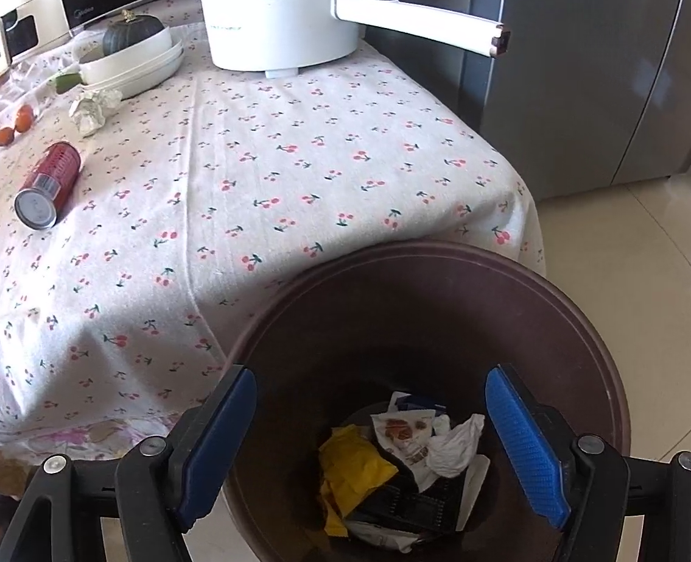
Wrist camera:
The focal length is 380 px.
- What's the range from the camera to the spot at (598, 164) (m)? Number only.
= 0.596
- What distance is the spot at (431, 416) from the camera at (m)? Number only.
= 0.403
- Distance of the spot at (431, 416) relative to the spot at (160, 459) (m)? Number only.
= 0.380
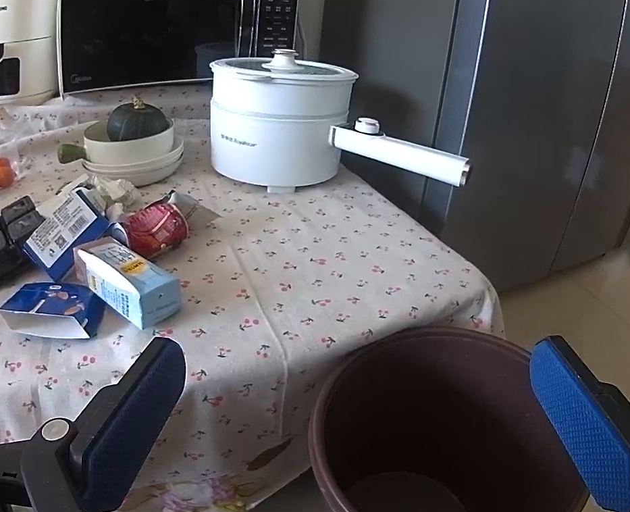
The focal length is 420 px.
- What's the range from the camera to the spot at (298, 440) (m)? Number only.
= 0.413
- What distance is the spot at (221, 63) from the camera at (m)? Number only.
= 0.603
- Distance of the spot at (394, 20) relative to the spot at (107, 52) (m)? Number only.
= 0.536
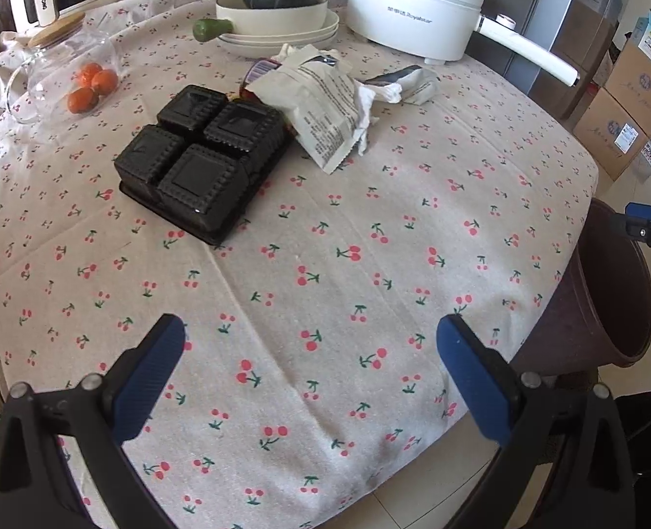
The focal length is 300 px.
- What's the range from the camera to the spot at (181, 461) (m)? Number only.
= 0.135
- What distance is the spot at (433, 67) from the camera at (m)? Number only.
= 0.364
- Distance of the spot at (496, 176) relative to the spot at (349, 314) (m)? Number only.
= 0.203
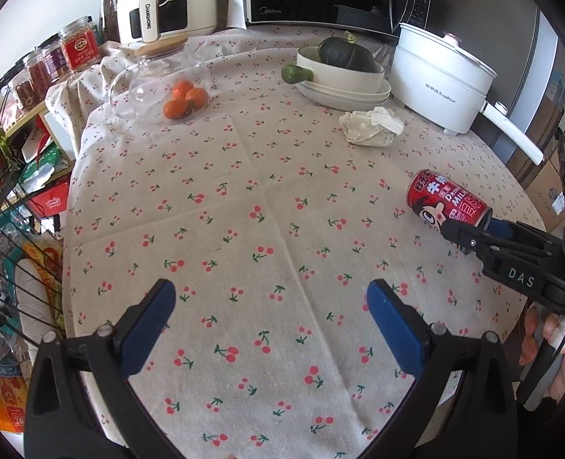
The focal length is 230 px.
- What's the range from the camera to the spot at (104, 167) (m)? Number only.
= 0.237
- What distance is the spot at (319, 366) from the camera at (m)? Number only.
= 0.145
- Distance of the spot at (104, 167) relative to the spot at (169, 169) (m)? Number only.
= 0.116
